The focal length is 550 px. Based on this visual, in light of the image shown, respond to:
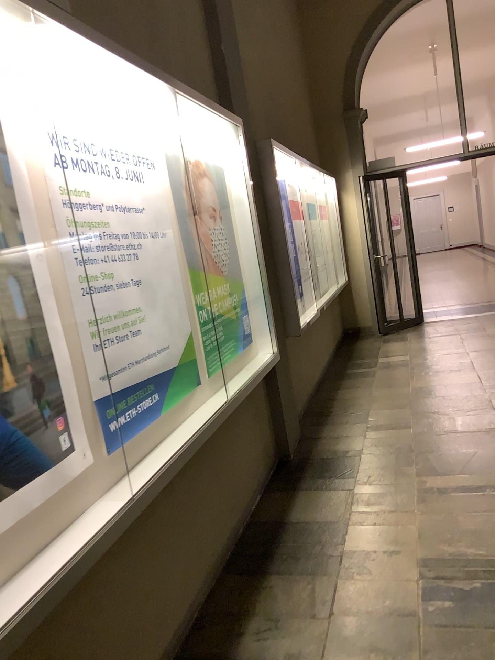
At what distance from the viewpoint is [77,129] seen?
179 centimetres

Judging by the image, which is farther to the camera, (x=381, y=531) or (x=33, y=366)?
(x=381, y=531)

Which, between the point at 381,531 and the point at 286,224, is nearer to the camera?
the point at 381,531

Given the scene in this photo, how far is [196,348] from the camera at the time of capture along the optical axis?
251cm

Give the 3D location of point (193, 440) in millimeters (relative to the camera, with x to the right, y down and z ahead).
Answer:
(-204, 455, 2111)

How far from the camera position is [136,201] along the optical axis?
7.00 ft

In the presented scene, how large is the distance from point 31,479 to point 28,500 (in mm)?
49

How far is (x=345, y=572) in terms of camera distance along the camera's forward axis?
7.77ft

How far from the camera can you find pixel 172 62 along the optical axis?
277 cm

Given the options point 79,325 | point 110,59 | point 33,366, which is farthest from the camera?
point 110,59

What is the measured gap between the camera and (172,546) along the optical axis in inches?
84.6

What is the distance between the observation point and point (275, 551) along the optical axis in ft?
8.57

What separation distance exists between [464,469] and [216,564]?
1541 millimetres

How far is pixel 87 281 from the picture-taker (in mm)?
1745

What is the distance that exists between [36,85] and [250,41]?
343cm

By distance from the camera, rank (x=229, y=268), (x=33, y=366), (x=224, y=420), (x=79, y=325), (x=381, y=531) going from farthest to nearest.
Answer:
(x=229, y=268) > (x=224, y=420) > (x=381, y=531) > (x=79, y=325) > (x=33, y=366)

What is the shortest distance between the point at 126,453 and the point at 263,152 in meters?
3.06

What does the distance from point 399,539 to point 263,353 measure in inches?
51.8

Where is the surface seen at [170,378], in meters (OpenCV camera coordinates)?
(-0.31, 0.23, 2.23)

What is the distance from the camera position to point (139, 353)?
2014 mm

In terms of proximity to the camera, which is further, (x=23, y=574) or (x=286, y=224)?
(x=286, y=224)

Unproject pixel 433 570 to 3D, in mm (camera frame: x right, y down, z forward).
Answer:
(780, 1031, 2285)

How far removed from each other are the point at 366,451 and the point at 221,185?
1956mm
